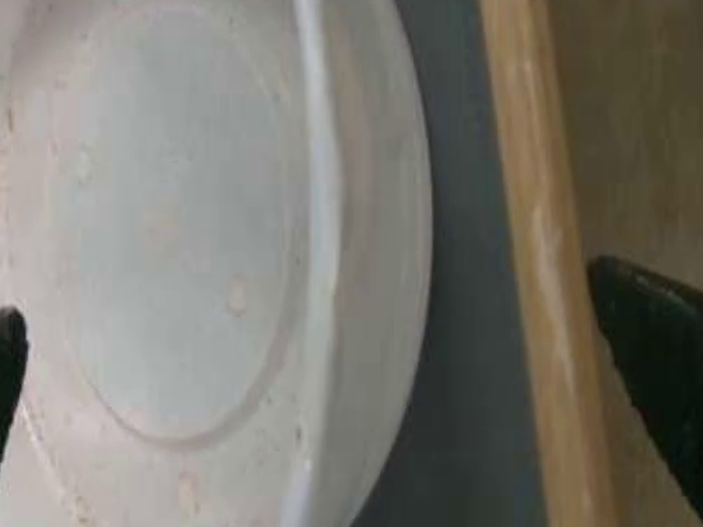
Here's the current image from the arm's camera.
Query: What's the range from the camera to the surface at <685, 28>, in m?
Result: around 0.820 m
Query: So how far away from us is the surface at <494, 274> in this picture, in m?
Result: around 0.199 m
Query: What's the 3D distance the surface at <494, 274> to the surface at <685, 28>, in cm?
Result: around 73.2 cm
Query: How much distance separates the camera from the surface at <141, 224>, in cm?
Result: around 25.1 cm
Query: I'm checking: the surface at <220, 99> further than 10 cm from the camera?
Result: yep
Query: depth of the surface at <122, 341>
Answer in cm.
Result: around 25.6 cm
